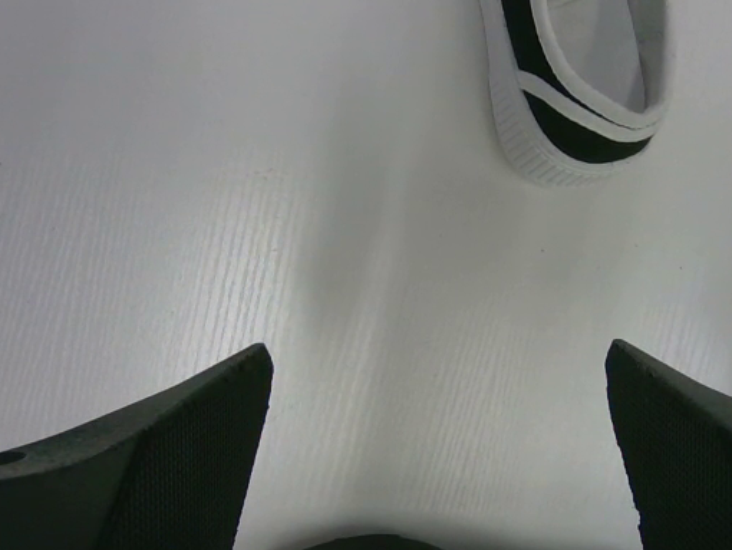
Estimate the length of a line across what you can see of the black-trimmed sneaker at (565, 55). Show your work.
True size ~ 8.1 cm
Endpoints: (490, 63), (669, 46)
Size in pixels = sqrt((669 - 490)**2 + (63 - 46)**2) = 180 px
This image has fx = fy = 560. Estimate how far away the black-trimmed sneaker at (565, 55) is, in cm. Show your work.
Depth = focal length * true size / size in pixels = 560 * 8.1 / 180 = 25.2 cm
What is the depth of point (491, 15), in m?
0.270
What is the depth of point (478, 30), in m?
0.292
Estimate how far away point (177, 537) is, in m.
0.097
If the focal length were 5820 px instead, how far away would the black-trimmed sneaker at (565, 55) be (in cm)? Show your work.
Depth = focal length * true size / size in pixels = 5820 * 8.1 / 180 = 261.9 cm
